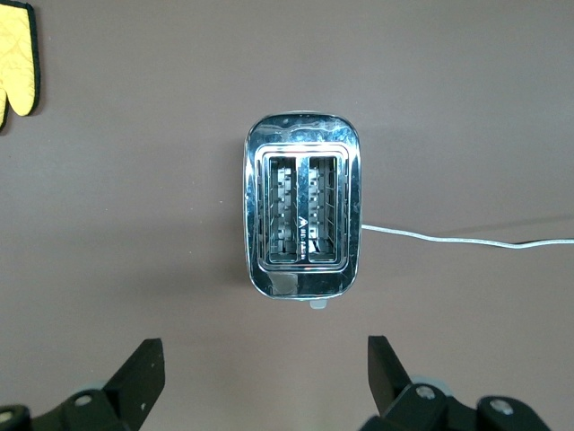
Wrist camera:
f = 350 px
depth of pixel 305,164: 0.447 m.
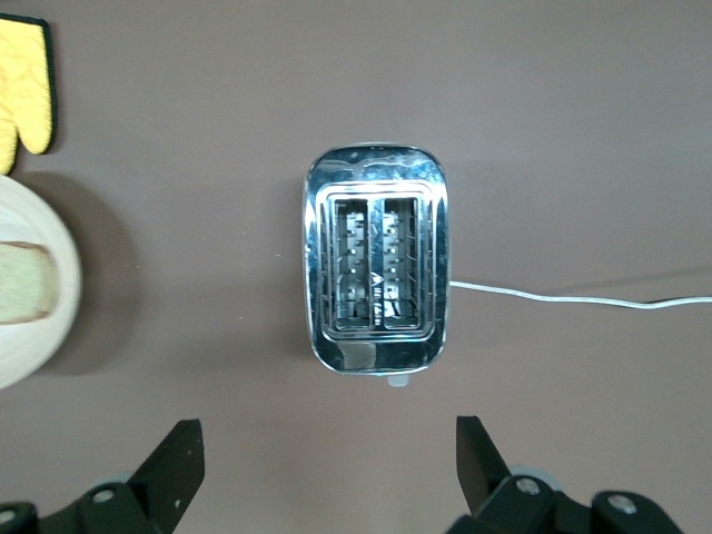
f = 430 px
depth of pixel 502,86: 0.604 m.
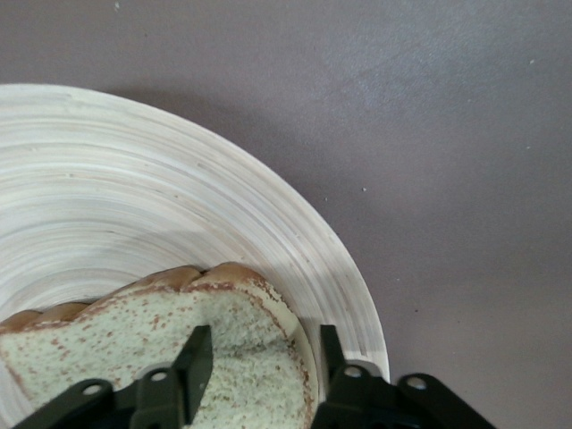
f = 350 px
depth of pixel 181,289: 0.153 m.
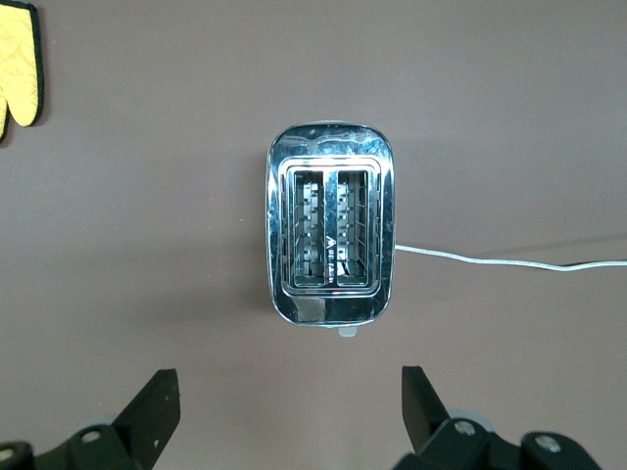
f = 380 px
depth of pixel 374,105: 0.608 m.
